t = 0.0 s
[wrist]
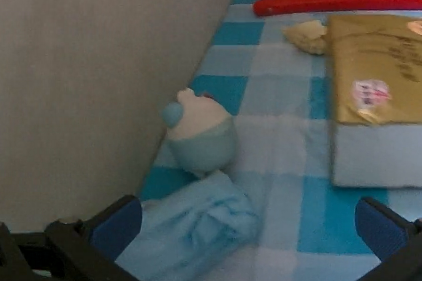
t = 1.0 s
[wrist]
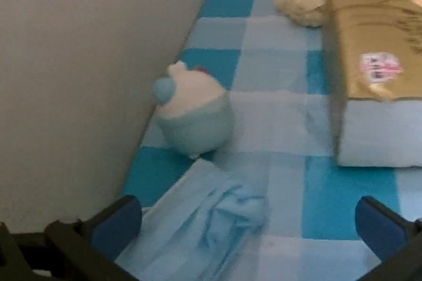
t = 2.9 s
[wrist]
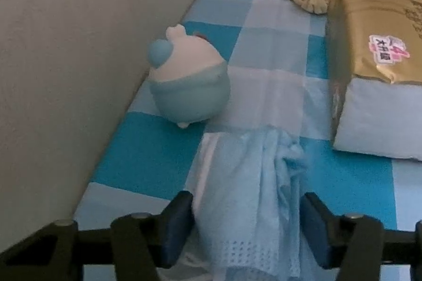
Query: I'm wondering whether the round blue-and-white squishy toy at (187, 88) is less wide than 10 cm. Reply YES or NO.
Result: YES
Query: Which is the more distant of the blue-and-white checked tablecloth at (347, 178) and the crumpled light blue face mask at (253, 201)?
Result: the blue-and-white checked tablecloth
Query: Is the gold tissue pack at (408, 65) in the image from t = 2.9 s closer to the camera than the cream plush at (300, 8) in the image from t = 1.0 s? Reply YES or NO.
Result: YES
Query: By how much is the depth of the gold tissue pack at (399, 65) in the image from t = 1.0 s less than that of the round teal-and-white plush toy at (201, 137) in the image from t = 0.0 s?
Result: 4.0 cm
